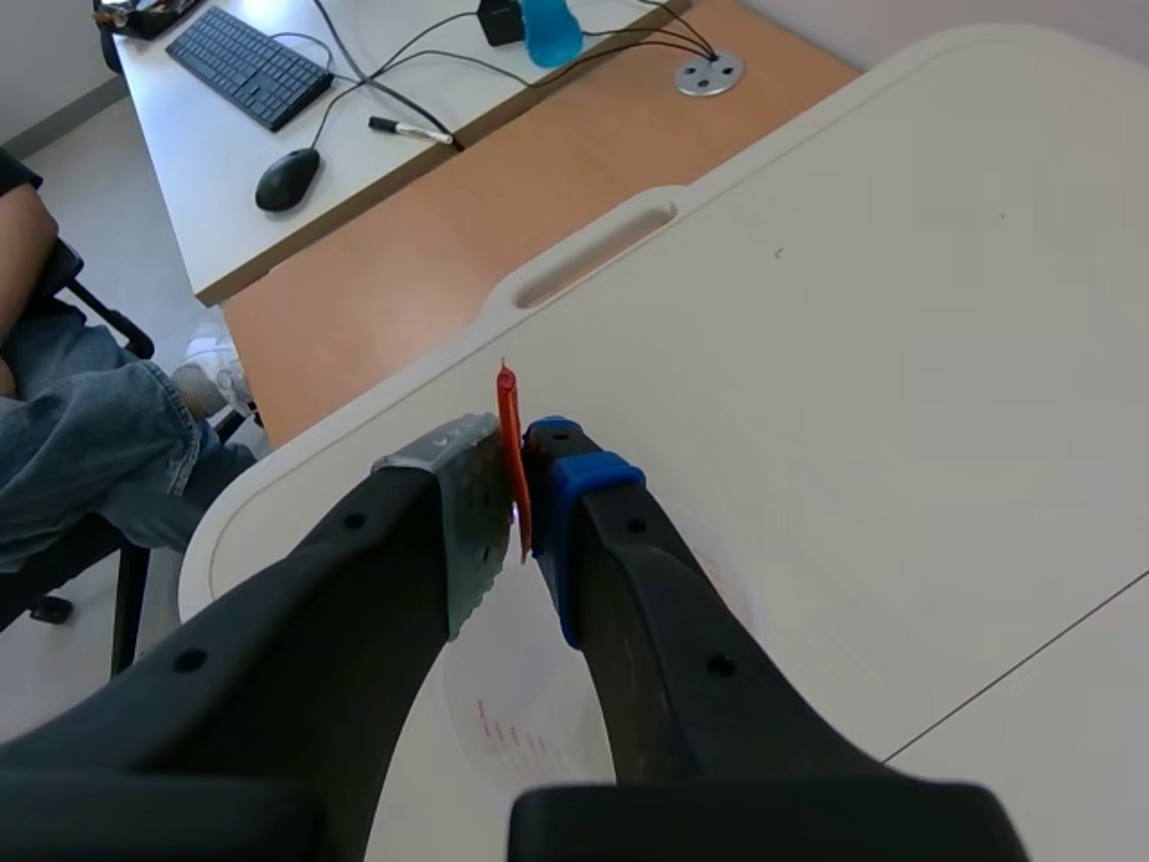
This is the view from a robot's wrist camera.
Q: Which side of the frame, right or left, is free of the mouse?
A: right
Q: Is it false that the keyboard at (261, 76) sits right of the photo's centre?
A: yes
